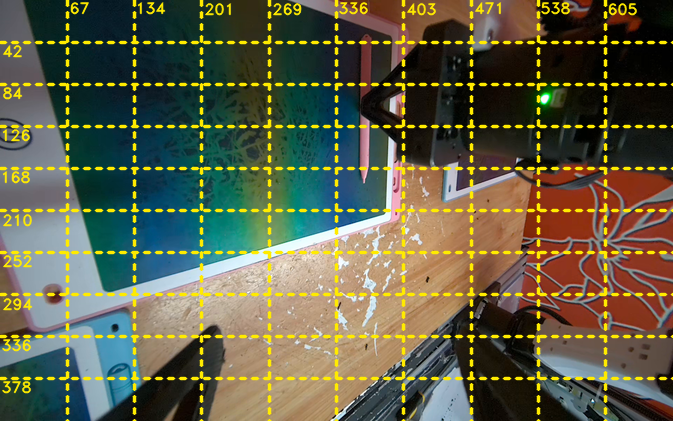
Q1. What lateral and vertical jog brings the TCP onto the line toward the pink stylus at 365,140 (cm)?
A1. Right: 2.5 cm, then up: 3.6 cm

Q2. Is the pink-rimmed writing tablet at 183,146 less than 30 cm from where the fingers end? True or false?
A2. True

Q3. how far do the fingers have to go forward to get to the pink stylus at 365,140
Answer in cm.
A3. Approx. 17.0 cm

